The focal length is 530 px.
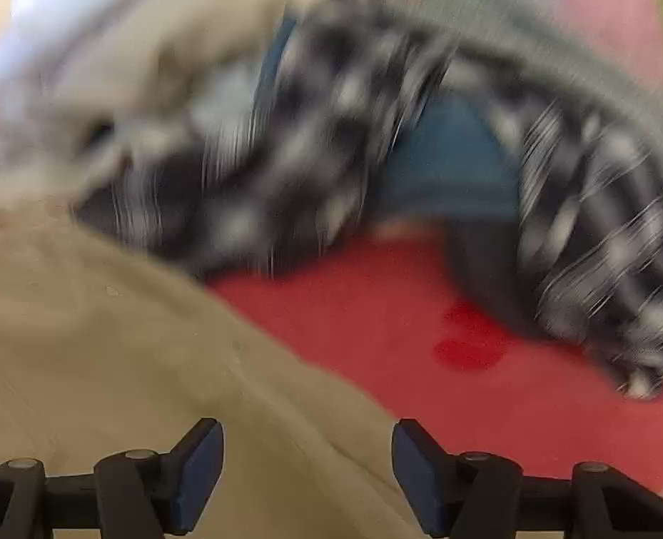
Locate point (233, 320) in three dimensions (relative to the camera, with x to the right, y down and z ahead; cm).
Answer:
(-5.1, 2.6, 27.4)

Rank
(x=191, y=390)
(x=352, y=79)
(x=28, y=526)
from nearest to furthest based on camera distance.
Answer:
(x=28, y=526)
(x=191, y=390)
(x=352, y=79)

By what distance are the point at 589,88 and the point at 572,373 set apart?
0.698 feet

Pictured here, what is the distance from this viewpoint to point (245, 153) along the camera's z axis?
347 millimetres

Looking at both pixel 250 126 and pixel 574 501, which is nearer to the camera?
pixel 574 501

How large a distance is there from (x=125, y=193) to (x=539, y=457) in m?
0.304

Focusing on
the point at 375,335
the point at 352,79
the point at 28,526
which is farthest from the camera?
the point at 352,79

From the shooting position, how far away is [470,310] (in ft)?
1.117

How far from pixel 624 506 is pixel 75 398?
23.6cm

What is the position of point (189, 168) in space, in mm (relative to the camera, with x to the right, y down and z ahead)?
(-93, -68, 342)

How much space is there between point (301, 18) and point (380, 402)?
29.4 cm

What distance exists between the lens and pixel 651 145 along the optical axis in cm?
34.6

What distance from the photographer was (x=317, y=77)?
38.1cm

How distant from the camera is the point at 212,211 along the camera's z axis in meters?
0.353

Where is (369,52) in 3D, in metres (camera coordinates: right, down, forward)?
(0.031, -0.169, 0.391)

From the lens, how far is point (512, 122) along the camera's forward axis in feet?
1.148

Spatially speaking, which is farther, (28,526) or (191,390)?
(191,390)

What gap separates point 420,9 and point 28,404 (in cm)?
40.6

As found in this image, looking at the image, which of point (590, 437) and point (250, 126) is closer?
point (590, 437)

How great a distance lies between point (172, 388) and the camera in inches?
9.50

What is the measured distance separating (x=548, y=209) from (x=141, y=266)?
10.26 inches

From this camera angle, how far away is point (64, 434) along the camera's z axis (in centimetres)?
21.7

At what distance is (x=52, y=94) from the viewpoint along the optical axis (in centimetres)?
40.1
